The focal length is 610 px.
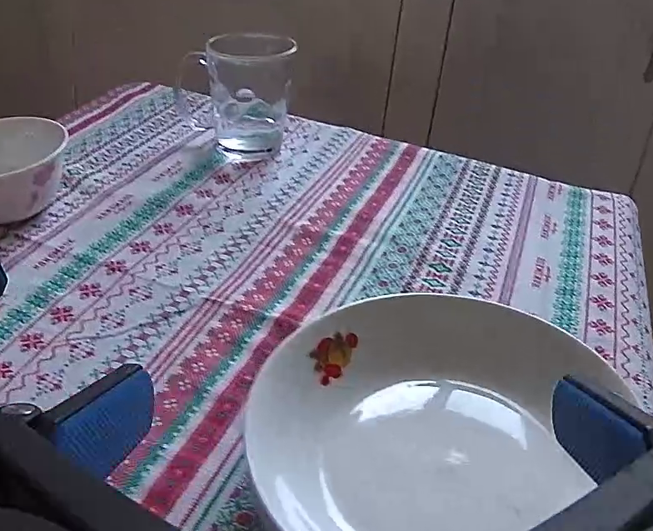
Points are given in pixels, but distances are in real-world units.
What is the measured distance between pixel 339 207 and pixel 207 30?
0.815 metres

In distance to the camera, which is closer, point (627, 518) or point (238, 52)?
point (627, 518)

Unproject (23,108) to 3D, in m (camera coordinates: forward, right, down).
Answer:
(1.447, -0.794, -0.396)

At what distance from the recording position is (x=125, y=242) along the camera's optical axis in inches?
16.91

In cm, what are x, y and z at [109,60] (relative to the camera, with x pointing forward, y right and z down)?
(126.9, -48.6, -44.8)

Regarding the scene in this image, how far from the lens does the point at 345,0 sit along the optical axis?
40.04 inches

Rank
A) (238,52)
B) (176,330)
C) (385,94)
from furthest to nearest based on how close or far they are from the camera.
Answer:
1. (385,94)
2. (238,52)
3. (176,330)

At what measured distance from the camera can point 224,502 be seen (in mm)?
266

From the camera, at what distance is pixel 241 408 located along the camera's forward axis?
314 mm

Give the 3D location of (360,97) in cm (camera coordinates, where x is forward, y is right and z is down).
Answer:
(110.6, 6.0, -30.7)

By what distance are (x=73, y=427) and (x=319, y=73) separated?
107.6cm

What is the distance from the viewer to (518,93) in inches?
39.12

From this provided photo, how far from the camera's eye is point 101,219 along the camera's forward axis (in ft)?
1.467

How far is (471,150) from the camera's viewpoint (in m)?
1.081

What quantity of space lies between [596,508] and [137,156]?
0.527 meters

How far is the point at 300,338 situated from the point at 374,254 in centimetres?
15.8

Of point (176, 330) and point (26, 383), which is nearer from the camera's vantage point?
point (26, 383)

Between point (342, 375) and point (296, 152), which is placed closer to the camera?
point (342, 375)

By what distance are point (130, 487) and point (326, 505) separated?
0.090 metres

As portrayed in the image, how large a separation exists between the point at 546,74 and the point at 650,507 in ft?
3.311

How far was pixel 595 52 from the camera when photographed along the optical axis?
2.972 feet

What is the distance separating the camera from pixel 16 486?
7.6 cm

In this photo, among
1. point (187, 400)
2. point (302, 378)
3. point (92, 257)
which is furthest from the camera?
point (92, 257)
